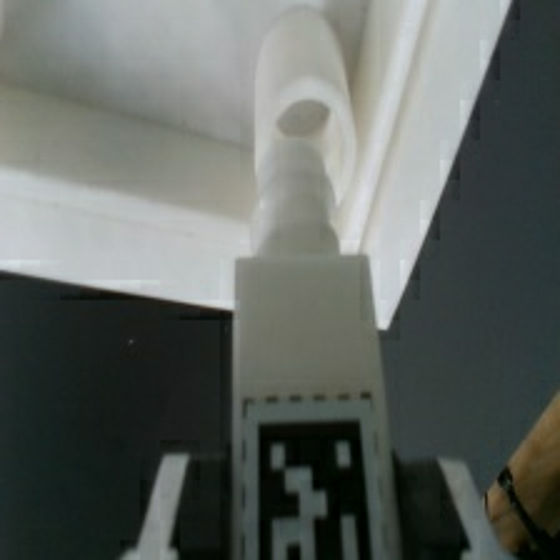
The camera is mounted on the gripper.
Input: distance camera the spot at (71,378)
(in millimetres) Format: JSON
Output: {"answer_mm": 210}
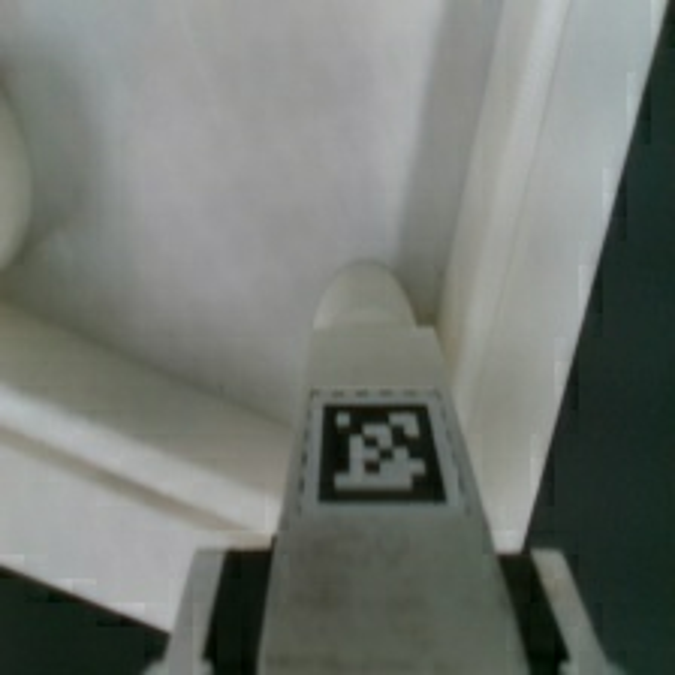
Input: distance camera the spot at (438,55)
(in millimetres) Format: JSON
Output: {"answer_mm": 131}
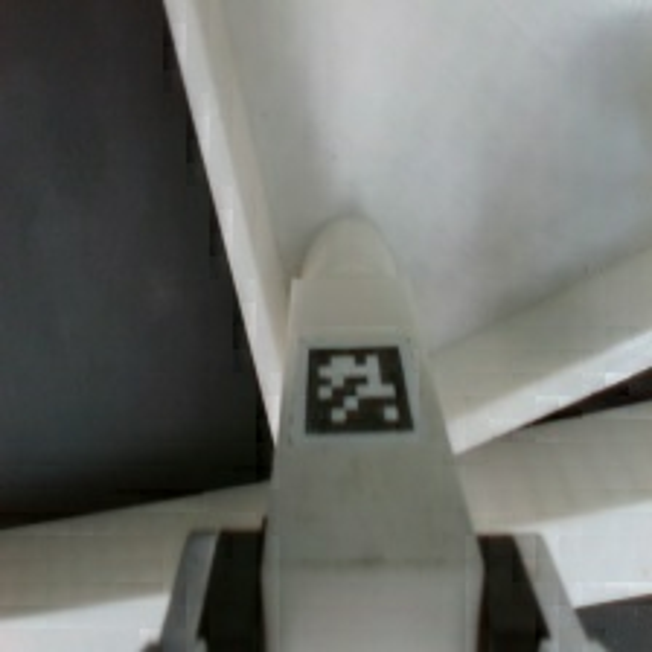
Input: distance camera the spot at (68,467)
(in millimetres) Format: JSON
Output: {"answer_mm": 171}
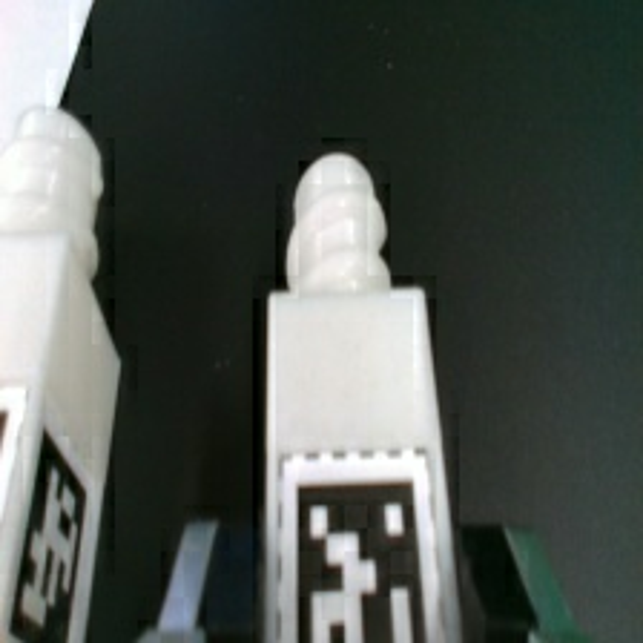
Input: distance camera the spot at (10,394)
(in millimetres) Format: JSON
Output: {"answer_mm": 77}
